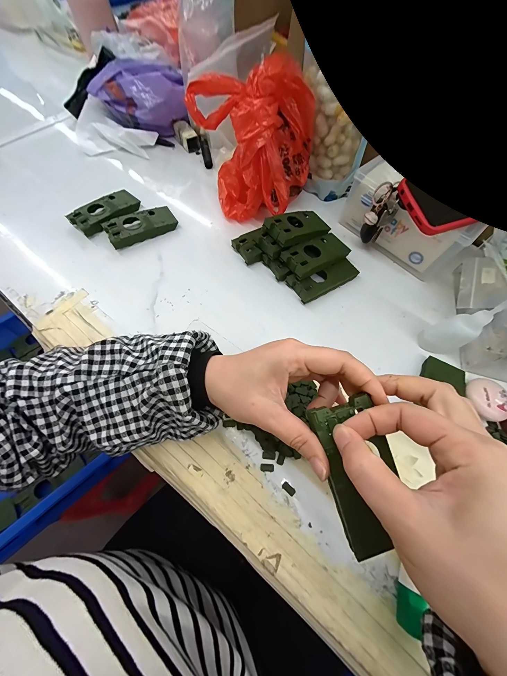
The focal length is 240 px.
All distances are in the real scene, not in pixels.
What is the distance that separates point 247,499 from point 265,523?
0.03 meters

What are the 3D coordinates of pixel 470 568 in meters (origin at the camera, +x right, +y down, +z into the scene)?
(0.087, 0.092, 0.098)

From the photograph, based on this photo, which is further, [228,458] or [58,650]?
[228,458]

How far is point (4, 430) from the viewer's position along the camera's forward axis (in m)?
0.21

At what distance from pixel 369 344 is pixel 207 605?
1.243ft

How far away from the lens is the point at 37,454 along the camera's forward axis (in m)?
0.22

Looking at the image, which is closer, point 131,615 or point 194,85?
point 131,615

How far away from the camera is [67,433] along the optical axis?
0.709 ft

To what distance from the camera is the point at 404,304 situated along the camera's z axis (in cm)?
35.3

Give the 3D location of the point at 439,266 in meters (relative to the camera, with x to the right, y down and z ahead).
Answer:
(0.271, -0.104, 0.355)

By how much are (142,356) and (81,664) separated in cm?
19.2

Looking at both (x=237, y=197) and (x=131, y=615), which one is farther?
(x=237, y=197)

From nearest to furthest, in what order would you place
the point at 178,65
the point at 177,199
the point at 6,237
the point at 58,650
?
the point at 58,650, the point at 6,237, the point at 178,65, the point at 177,199

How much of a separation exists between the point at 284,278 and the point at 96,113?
520mm

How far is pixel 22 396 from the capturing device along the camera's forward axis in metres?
0.21

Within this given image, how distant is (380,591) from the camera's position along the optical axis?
0.730 ft

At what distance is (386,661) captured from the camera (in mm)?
203

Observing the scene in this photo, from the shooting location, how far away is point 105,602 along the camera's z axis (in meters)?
0.17

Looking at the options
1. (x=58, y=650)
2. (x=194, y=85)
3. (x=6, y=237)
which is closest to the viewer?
(x=58, y=650)

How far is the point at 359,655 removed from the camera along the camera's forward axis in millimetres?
205

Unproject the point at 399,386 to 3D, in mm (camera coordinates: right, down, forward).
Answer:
(102, 34, 170)

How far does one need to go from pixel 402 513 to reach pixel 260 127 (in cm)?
38.2

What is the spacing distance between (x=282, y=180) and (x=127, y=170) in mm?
368
